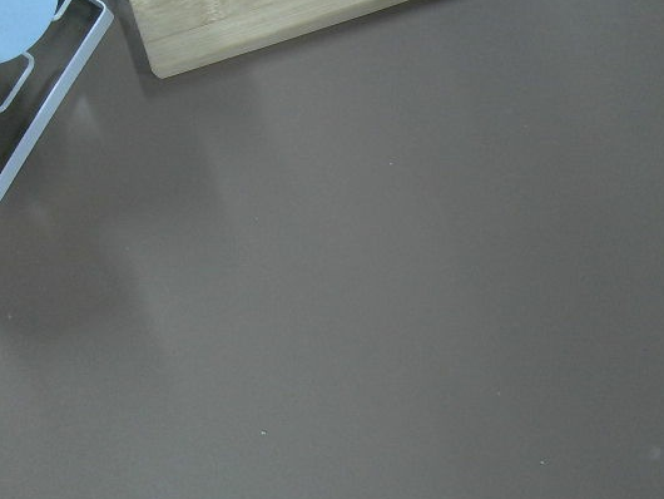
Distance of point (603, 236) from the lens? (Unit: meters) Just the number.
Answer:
0.395
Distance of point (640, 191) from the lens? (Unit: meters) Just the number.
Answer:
0.396
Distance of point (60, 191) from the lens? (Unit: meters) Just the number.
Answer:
0.402
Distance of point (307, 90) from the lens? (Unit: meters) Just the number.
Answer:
0.403
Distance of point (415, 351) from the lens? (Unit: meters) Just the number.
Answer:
0.392
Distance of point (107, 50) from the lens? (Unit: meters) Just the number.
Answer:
0.406
